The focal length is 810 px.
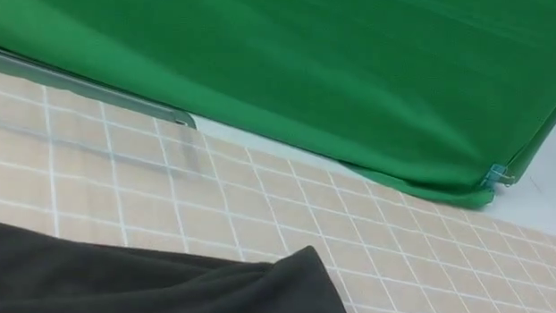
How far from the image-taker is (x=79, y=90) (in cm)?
68.2

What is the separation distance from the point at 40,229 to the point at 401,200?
16.34 inches

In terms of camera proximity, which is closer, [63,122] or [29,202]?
[29,202]

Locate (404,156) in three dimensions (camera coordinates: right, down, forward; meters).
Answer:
(0.132, 0.000, 0.838)

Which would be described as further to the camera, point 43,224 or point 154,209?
point 154,209

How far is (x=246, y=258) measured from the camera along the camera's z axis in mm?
623

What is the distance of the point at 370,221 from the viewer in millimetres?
772

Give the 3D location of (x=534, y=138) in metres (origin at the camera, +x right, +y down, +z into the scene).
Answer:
(0.285, -0.020, 0.879)

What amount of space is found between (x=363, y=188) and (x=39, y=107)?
0.330m

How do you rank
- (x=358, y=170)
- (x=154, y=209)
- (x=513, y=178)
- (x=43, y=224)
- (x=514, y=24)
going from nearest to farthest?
(x=43, y=224) < (x=154, y=209) < (x=514, y=24) < (x=358, y=170) < (x=513, y=178)

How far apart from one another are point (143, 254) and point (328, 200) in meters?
0.246

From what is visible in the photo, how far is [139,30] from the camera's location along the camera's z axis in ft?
2.233

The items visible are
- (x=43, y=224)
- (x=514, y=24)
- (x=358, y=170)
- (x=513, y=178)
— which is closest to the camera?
(x=43, y=224)

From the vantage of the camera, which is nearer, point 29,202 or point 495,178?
point 29,202

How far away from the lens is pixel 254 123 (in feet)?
2.520

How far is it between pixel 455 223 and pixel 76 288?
487 mm

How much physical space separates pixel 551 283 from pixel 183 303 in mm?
518

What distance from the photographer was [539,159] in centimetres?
120.3

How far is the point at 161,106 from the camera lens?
726mm

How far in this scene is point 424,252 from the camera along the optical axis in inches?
30.54

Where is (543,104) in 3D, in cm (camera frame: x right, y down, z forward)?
(28.0, -5.5, 83.2)

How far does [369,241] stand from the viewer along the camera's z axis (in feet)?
2.425

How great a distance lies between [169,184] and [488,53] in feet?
1.115
